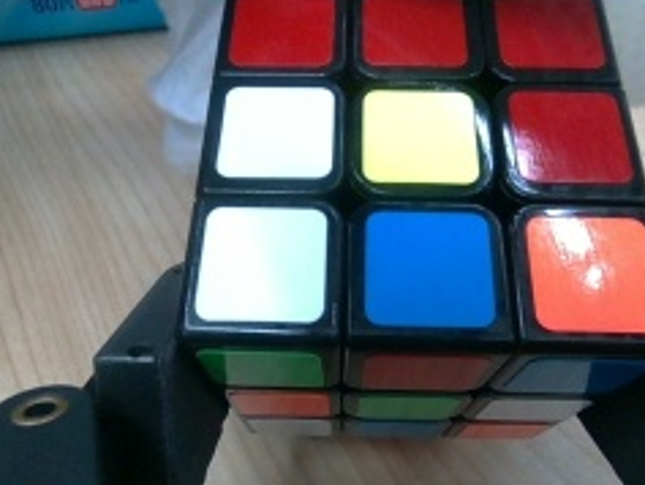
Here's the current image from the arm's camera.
The range from the camera to point (x=406, y=241) is 2.4 inches.
Of the puzzle cube located at (x=428, y=162) and point (x=205, y=12), the more distant from the viewpoint is point (x=205, y=12).
The actual distance between the puzzle cube located at (x=428, y=162) and point (x=510, y=450) is close to 3.5 inches.
The depth of point (x=510, y=450) is 5.1 inches.
The depth at point (x=289, y=170) is 2.6 inches.
From the viewpoint of this photo, point (x=292, y=31) is 3.0 inches away.
